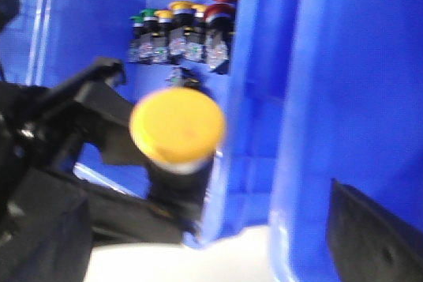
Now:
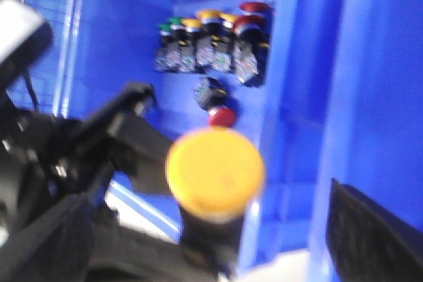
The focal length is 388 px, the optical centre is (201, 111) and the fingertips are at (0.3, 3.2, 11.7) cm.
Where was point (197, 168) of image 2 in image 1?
[161, 123]
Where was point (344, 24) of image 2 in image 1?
out of view
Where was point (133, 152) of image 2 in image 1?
[102, 121]
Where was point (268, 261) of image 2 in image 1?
[235, 234]
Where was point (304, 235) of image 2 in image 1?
[269, 209]
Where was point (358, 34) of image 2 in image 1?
[316, 7]
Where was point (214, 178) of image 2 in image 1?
[177, 133]
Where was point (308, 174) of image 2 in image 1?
[273, 149]
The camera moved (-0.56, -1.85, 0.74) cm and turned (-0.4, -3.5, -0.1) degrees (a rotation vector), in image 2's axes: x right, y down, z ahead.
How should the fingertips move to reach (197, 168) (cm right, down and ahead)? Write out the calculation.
Match in image 1: (161, 123)
Lens distortion: small
With the camera's turn undone = (161, 123) rotated by (0.4, 3.5, 0.1) degrees = (185, 120)
Disparity in y = 120 - 168 = -48 px
Pixels from centre = 120 - 111 = 9 px
Depth = (focal length * move down - pixels from centre * move ahead) / disparity = (388 * (-1.85) - 9 * 0.74) / (-48) = (-717.8 - 6.66) / (-48) = -724.46 / (-48) = 15.1 cm
Right of the camera = (x - centre x) * depth / focal length = (197 - 201) * 15.1 / 388 = -0.2 cm
Down from the camera = (y - centre y) * depth / focal length = (168 - 111) * 15.1 / 388 = 2.2 cm
From the fingertips = (right, down, depth) - fingertips = (-0.2, 2.2, 15.1) - (0.3, 3.2, 11.7) = (-0.5, -1.0, 3.4) cm
Between the fingers? no
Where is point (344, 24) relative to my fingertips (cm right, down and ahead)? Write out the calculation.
Match in image 1: out of view, so can't triangulate
Estimated depth: about 21.7 cm
Right of the camera = (x - centre x) * depth / focal length = (344 - 201) * 21.7 / 388 = 8.0 cm
Down from the camera = (y - centre y) * depth / focal length = (24 - 111) * 21.7 / 388 = -4.9 cm
From the fingertips = (right, down, depth) - fingertips = (8.0, -4.9, 21.7) - (0.3, 3.2, 11.7) = (7.7, -8.1, 10.0) cm
Between the fingers? no
